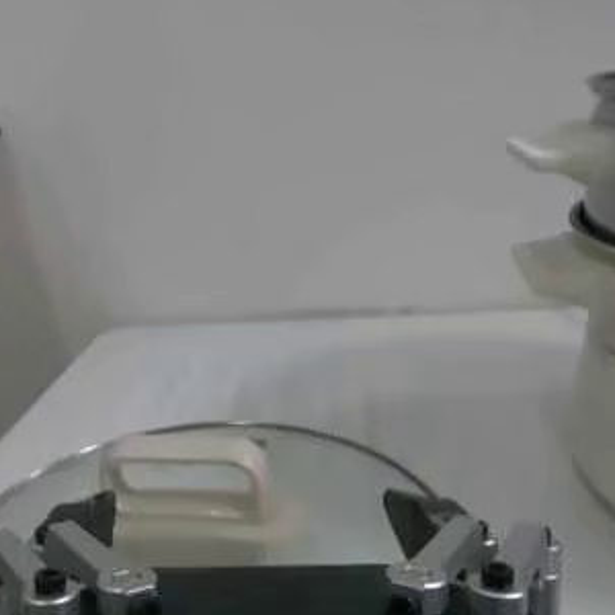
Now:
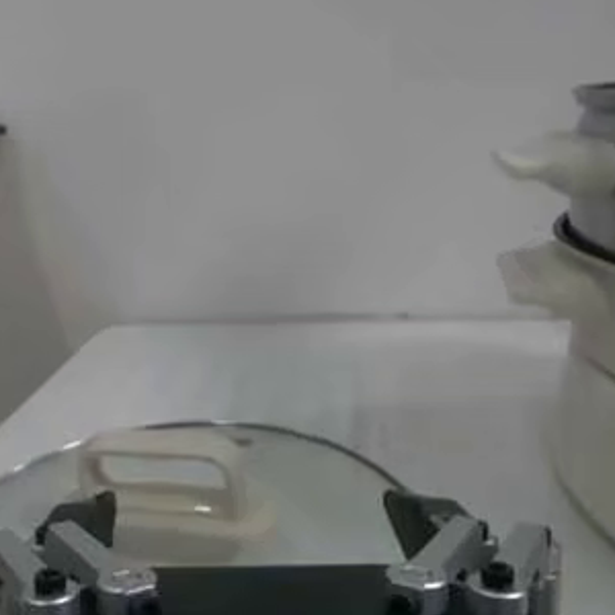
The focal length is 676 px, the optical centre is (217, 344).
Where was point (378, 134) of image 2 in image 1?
[377, 127]
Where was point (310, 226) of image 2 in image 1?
[310, 222]
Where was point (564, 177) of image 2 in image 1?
[585, 167]
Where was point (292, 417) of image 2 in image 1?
[303, 415]
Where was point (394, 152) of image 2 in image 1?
[394, 146]
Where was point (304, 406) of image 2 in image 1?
[314, 404]
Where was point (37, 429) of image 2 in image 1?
[45, 435]
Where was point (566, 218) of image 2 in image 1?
[582, 208]
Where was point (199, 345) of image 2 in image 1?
[203, 345]
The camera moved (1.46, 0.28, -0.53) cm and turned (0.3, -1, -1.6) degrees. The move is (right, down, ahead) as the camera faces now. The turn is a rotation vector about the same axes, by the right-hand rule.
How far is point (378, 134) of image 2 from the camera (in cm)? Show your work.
In image 1: (377, 127)
Lens distortion: small
With the camera's turn undone = (377, 127) rotated by (-0.3, 1, 1.6) degrees = (395, 135)
Disparity in x = 395 - 378 = 17 px
Pixels from centre = 395 - 217 = 178 px
Depth = (focal length * move right - pixels from centre * move ahead) / disparity = (676 * 1.46 - 178 * (-0.53)) / 17 = (986.96 - (-94.34)) / 17 = 1081.3 / 17 = 63.6 cm
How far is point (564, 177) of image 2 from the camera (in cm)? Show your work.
In image 1: (585, 167)
Lens distortion: small
With the camera's turn undone = (585, 167) rotated by (-0.3, 1, 1.6) degrees = (605, 180)
Disparity in x = 605 - 564 = 41 px
Pixels from centre = 605 - 217 = 388 px
Depth = (focal length * move right - pixels from centre * move ahead) / disparity = (676 * 1.46 - 388 * (-0.53)) / 41 = (986.96 - (-205.64)) / 41 = 1192.6 / 41 = 29.1 cm
